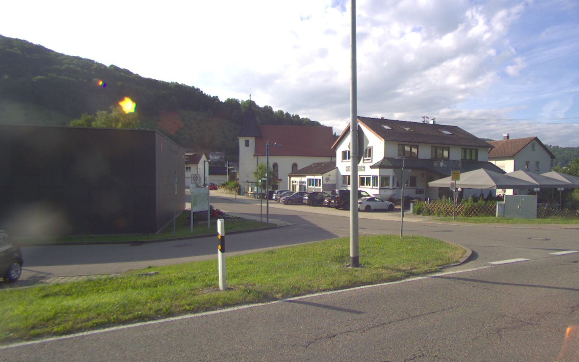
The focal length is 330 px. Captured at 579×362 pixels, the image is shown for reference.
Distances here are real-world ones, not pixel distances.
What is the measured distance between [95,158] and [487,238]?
761 inches

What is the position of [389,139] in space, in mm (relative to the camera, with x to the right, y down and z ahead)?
(10757, -4296, 35317)

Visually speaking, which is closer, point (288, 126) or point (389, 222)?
point (389, 222)

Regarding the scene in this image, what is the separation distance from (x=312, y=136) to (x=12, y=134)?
55916 mm

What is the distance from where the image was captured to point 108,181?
18758mm

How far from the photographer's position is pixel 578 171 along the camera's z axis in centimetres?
3561

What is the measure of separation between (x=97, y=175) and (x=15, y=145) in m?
4.04

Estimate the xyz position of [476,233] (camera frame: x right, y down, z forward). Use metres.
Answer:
(7.89, 2.11, 13.69)

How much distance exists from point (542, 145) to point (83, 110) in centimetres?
7612

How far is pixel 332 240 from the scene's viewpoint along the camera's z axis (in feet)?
40.3

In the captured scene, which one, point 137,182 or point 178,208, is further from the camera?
point 178,208

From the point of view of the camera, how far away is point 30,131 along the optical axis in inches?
708

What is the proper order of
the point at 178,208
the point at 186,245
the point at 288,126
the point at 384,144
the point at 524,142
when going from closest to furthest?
the point at 186,245 → the point at 178,208 → the point at 384,144 → the point at 524,142 → the point at 288,126

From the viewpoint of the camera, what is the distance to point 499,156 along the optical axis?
157ft

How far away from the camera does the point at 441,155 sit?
38.2 meters

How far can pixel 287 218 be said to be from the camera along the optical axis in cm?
2221

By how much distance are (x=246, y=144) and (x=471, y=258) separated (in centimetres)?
6435

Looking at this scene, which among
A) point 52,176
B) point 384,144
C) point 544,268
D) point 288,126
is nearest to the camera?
point 544,268

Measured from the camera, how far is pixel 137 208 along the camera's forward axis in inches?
751

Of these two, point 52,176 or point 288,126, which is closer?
point 52,176

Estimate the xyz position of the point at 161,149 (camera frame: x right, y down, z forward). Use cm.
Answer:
(-819, -194, 2168)

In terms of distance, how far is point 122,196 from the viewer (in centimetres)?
1893

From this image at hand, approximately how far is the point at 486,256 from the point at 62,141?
20.2 meters
